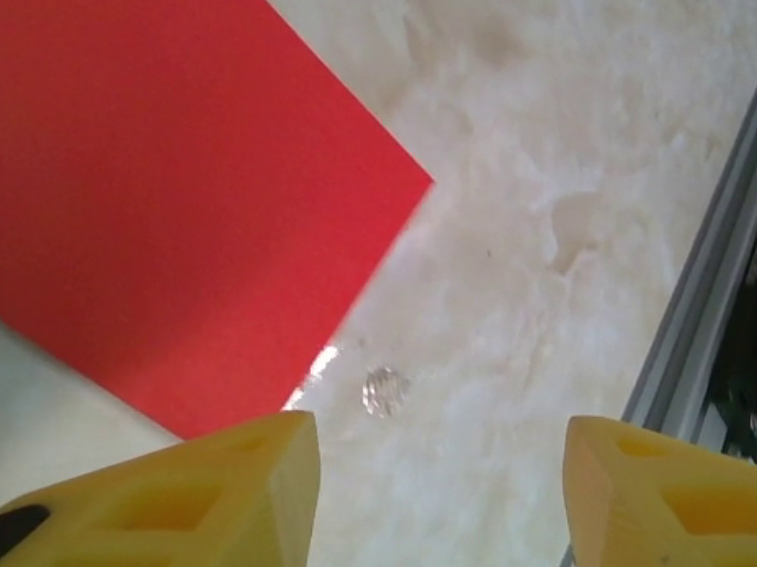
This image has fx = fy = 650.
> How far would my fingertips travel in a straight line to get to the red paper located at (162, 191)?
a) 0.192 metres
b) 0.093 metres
b)
